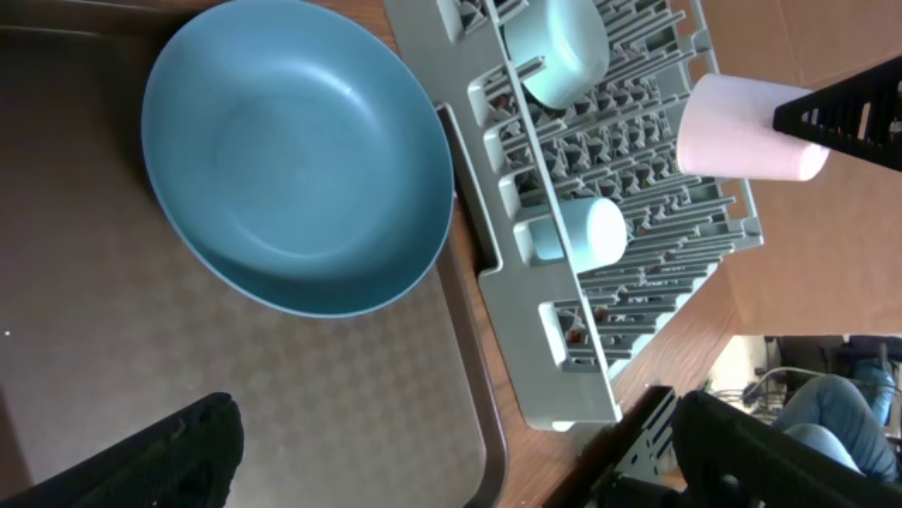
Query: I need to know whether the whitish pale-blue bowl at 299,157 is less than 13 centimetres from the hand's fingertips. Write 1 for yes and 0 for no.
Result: 0
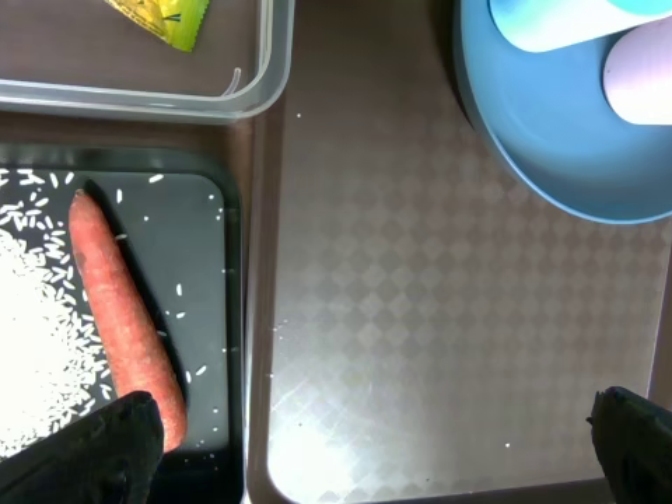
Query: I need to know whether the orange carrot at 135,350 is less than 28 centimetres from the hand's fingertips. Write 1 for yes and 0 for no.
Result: 1
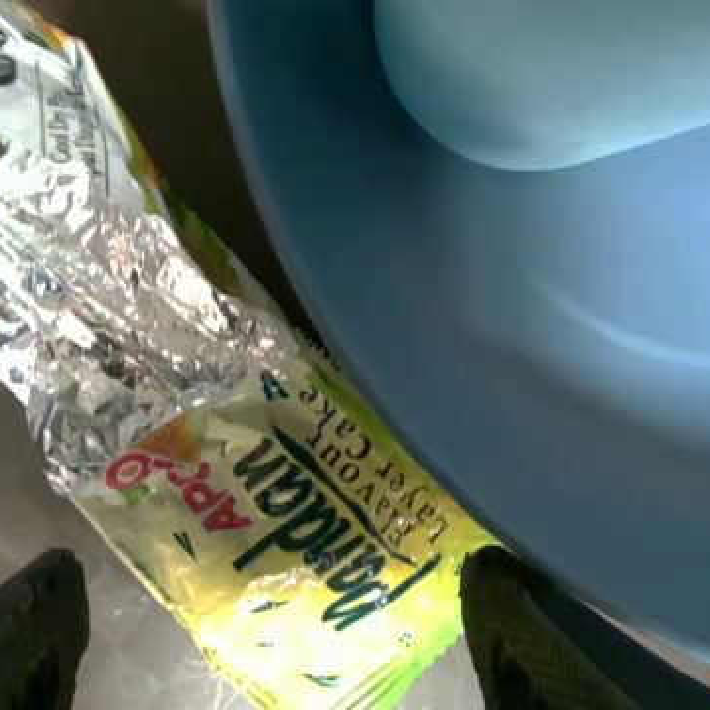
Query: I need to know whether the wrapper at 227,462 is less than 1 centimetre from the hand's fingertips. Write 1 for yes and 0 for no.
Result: 0
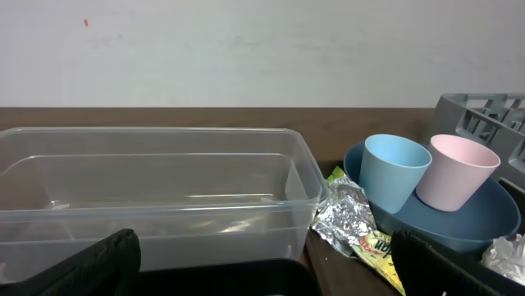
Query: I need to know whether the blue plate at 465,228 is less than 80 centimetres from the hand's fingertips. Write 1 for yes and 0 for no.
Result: 1
